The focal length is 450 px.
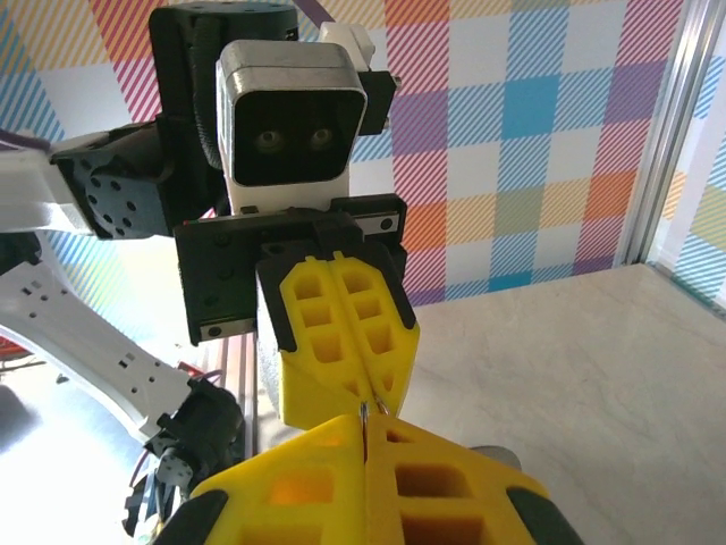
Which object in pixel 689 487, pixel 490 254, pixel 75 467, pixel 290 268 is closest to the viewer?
pixel 290 268

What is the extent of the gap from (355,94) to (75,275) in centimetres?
70.3

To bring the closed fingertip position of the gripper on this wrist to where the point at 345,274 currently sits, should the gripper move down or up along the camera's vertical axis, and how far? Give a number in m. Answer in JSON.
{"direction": "up", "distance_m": 0.035}

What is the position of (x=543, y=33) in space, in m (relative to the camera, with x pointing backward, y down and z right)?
(-0.616, -0.335, 0.260)

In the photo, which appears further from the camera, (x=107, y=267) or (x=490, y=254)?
(x=490, y=254)

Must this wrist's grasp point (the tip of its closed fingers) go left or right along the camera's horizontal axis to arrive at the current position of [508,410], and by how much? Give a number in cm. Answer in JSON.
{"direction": "right", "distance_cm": 19.3}

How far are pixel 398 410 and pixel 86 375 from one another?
0.373 m

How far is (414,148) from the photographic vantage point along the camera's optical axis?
26.41 inches

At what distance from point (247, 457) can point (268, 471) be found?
1.756ft

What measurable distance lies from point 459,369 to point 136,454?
448mm

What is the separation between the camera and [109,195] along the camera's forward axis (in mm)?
252

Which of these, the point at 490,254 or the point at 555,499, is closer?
the point at 555,499

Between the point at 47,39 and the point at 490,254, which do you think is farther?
the point at 490,254

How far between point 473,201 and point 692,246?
0.375 m

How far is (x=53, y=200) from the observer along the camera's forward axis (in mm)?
277

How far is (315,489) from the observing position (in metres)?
0.073

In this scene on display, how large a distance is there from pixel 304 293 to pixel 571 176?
2.388 feet

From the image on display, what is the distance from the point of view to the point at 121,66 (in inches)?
21.66

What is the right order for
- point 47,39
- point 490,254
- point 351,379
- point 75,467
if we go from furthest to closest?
1. point 490,254
2. point 75,467
3. point 47,39
4. point 351,379

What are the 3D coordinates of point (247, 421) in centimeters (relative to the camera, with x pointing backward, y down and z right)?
(-59.9, 19.9, -14.8)

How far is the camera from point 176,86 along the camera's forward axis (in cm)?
22.4

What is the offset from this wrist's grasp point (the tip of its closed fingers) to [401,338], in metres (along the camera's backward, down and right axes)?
(-0.059, -0.013, 0.013)

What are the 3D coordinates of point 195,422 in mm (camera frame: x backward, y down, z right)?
(-431, 145, -157)

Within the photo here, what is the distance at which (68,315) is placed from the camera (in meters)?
0.407

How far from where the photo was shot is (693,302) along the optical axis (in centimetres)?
71.2

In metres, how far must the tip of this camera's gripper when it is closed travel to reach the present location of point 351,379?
0.046

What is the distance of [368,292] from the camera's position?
0.521ft
